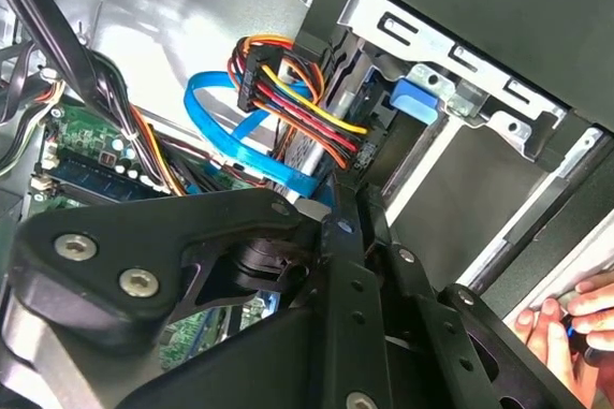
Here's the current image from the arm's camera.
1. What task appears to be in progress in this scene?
Working inside an open computer
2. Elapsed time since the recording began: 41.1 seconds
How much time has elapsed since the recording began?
41.1 seconds
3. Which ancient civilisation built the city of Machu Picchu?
Machu Picchu was built by the Inca civilisation.
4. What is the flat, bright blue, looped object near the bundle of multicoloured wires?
A blue cable
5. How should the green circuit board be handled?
It should be held by its edges, with care taken to avoid static discharge.
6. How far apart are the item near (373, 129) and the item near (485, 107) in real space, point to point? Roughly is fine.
4 cm.
